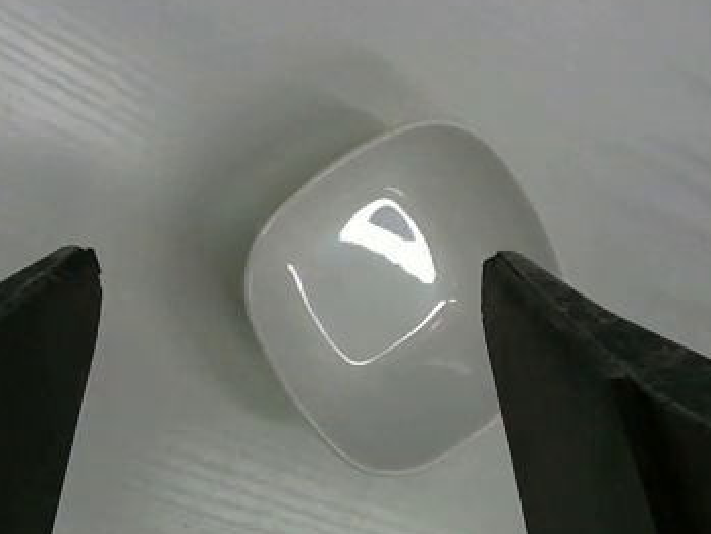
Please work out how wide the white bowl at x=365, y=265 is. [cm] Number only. 10.1
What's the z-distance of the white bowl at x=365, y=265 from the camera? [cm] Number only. 28.9
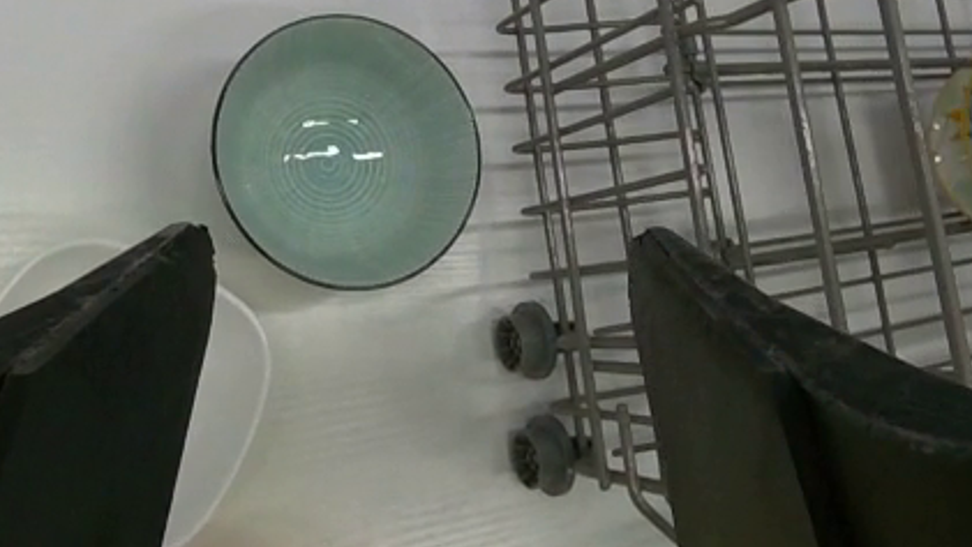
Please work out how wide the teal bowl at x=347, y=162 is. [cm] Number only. 11.1
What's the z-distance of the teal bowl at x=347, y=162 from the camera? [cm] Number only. 40.1
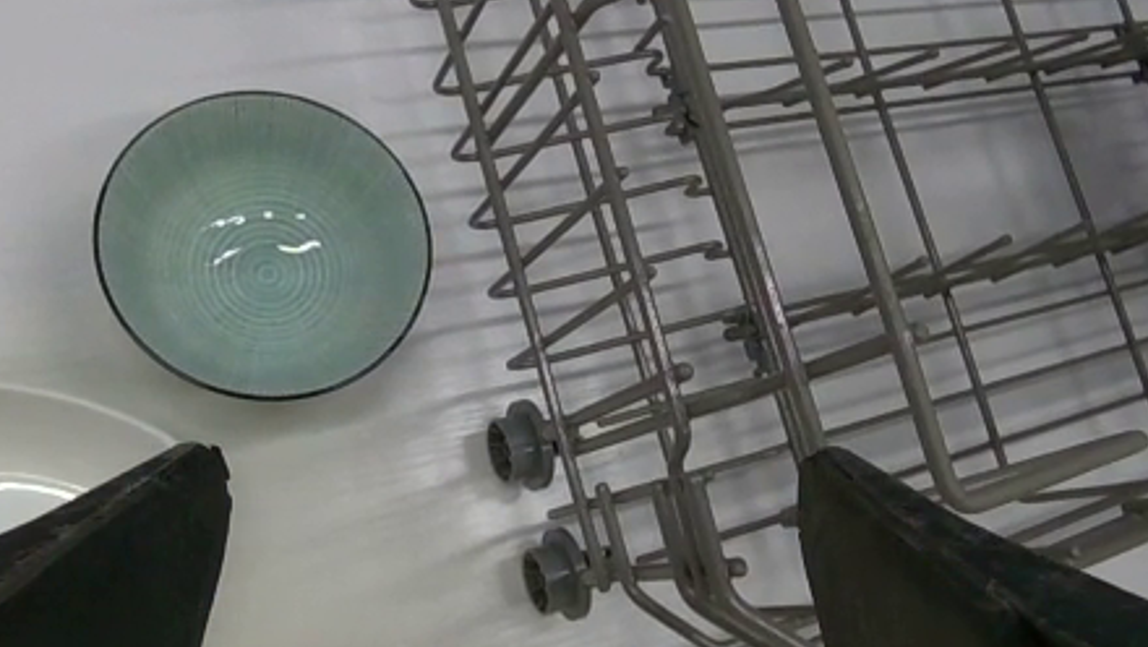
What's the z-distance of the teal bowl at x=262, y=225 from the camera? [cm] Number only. 37.9
